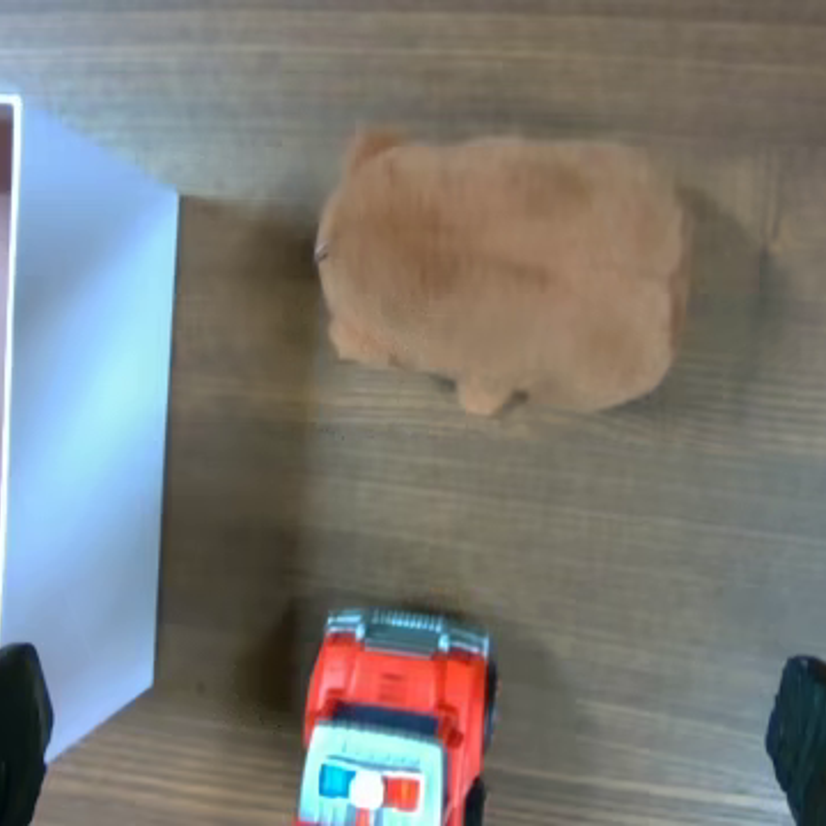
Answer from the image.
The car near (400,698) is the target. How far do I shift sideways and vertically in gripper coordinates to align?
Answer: 0.007 m left, 0.100 m down
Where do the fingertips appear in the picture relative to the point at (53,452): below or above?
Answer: below
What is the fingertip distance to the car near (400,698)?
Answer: 0.138 m
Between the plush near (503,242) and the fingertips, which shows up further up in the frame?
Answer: the plush near (503,242)
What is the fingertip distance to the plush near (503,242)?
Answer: 0.117 m
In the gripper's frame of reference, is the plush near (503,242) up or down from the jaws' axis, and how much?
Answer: 0.033 m up
